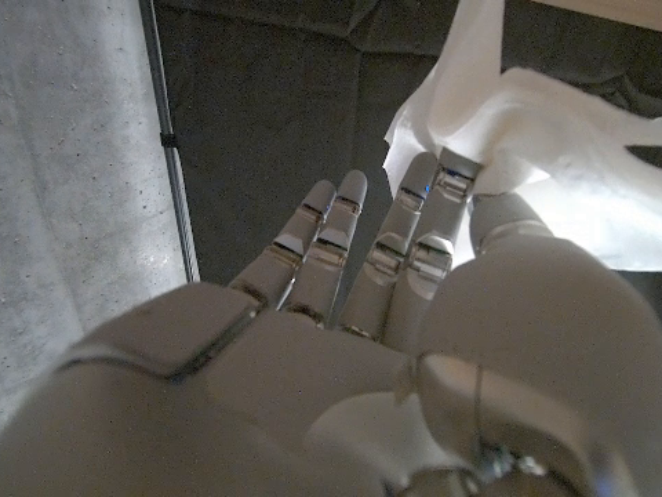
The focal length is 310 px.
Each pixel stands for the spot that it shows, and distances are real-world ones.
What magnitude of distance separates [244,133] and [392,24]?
324 millimetres

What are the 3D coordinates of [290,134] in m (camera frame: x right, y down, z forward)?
(-0.072, -0.198, 0.605)

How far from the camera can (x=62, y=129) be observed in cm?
57.2

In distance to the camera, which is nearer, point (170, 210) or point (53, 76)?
point (53, 76)

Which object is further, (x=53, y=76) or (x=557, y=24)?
(x=53, y=76)

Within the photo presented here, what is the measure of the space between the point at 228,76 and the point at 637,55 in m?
0.653

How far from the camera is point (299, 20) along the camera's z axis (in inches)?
20.48

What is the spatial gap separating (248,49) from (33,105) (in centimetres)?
32.4

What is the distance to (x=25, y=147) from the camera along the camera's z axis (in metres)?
0.532

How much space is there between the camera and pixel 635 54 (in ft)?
1.271

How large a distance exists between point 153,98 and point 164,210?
23.0cm

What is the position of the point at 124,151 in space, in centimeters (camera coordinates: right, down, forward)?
(-40.6, -17.9, 68.7)

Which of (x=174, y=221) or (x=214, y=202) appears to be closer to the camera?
(x=214, y=202)

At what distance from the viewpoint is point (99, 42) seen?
1.956 feet

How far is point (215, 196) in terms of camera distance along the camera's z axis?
2.359 feet

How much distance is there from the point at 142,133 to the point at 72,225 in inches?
8.46

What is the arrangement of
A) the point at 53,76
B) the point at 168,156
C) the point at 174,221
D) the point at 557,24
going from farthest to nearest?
the point at 174,221 > the point at 168,156 > the point at 53,76 > the point at 557,24

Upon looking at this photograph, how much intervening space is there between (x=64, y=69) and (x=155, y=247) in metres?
0.371

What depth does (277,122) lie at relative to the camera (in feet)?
1.977

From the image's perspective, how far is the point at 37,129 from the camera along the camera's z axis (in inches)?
21.27

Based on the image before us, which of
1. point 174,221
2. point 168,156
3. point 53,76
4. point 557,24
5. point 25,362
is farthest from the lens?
point 174,221

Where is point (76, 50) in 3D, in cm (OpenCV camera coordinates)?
(-40.1, -29.2, 56.6)

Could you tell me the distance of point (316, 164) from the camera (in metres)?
0.613
